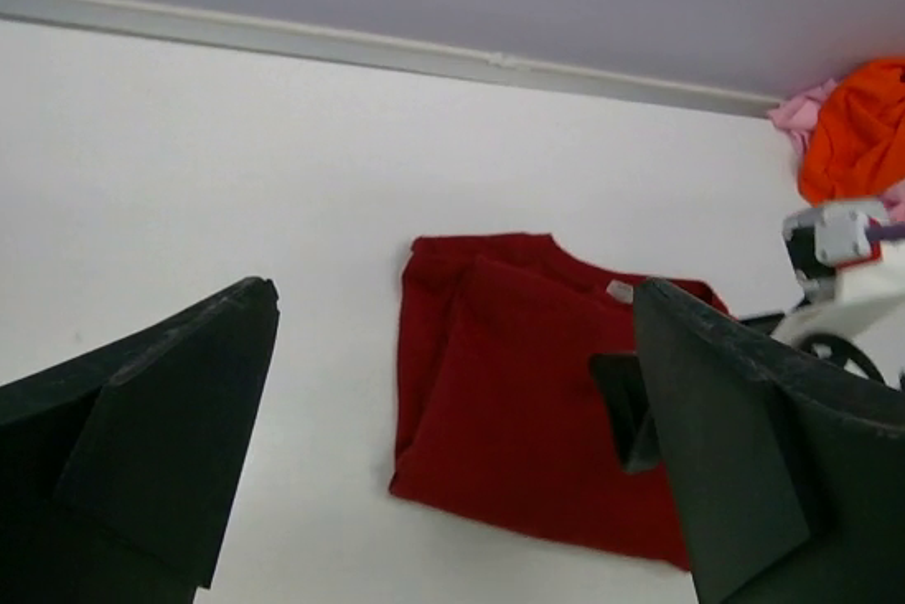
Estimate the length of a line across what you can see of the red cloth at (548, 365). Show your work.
Actual span ≈ 22.3 cm
Edge pixels: (539, 537), (555, 244)
Span in the image = sqrt((555 - 539)^2 + (537 - 244)^2) = 293 px
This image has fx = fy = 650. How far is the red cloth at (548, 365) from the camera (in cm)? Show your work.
Distance from the camera = focal length * actual span / span in the image = 650 * 22.3 / 293 = 49.5 cm
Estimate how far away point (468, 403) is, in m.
0.45
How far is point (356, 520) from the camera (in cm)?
42.3
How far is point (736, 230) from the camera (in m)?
0.62
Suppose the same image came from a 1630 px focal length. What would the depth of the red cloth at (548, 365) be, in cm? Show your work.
Distance from the camera = focal length * actual span / span in the image = 1630 * 22.3 / 293 = 124.1 cm
